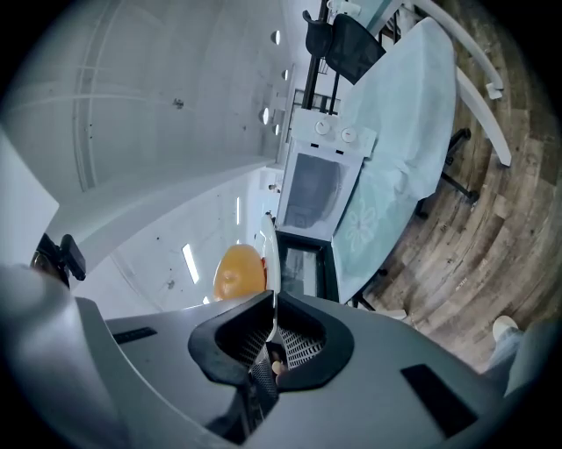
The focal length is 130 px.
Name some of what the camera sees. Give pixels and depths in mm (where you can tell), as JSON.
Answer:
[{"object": "plate", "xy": [265, 250]}, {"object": "food", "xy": [239, 273], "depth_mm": 122}]

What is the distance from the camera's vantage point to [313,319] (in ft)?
0.218

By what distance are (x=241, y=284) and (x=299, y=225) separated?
0.416 meters

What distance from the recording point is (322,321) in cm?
6.2

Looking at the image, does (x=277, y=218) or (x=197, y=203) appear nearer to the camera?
(x=277, y=218)

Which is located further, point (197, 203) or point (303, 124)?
point (197, 203)

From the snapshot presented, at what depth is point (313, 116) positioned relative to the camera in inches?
10.99

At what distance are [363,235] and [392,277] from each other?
0.954 m

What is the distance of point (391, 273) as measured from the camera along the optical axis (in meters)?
0.880

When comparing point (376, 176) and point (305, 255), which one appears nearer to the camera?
point (376, 176)

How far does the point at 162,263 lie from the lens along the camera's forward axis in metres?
2.422

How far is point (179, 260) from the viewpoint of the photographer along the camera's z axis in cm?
293.4

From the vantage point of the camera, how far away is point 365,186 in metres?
0.345

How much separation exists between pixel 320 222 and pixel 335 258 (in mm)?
145

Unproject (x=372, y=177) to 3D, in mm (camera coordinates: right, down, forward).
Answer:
(255, -136, 313)

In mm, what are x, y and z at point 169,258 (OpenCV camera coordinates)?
(-2685, 764, 2599)

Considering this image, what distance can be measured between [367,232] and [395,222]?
0.076 m

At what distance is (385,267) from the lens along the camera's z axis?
0.966 metres
